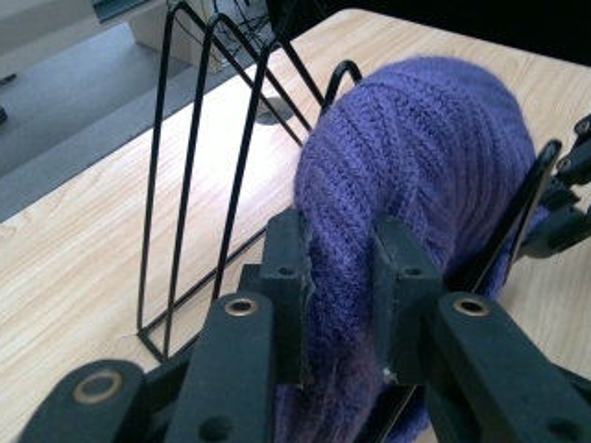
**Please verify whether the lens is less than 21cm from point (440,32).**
No

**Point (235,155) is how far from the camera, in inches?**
14.7in

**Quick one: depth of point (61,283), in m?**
0.296m

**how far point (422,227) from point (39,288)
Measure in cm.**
29.7cm

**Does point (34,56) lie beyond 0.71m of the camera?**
Yes

